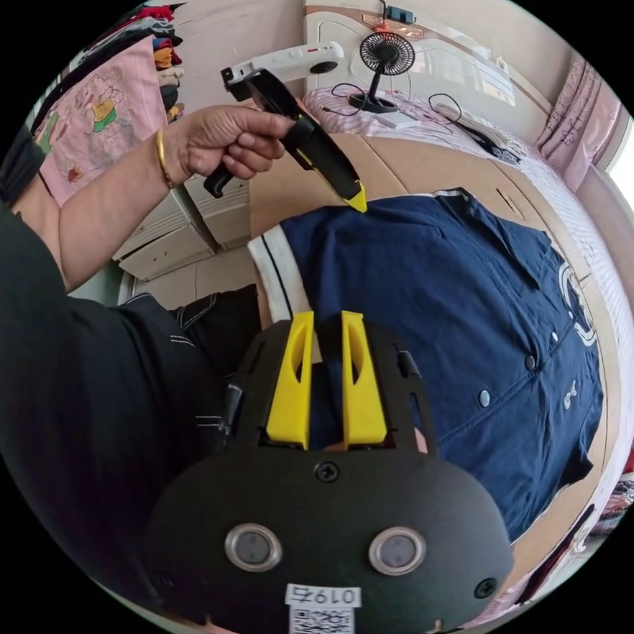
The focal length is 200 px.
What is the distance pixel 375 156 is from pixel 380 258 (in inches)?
17.76

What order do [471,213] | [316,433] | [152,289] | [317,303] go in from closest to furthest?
1. [316,433]
2. [317,303]
3. [471,213]
4. [152,289]

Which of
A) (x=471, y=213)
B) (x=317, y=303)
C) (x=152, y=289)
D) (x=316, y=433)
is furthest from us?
(x=152, y=289)

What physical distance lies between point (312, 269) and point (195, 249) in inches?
62.33

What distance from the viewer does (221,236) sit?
1.453 meters

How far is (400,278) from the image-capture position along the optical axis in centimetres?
34.0

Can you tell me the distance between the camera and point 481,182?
1.706ft

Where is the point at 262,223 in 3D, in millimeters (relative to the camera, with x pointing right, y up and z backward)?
(-125, 212, -421)

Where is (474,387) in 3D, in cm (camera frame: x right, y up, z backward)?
(26.8, -12.3, -26.9)

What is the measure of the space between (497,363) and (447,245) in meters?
0.265

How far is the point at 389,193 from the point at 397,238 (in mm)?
182

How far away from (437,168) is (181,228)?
157.9cm

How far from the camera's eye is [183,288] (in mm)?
1519

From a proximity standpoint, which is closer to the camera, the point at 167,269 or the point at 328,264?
the point at 328,264

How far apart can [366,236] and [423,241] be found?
0.123 m

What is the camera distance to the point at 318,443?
26.6 cm

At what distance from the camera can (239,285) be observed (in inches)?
59.13

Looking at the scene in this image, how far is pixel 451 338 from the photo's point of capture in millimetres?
300

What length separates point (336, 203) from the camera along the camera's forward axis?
0.431 meters

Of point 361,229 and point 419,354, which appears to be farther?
point 361,229

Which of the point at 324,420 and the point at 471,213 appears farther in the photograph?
the point at 471,213

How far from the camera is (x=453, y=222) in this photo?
0.404 m

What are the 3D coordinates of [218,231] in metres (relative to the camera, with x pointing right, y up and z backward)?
(-0.770, 0.662, -1.386)
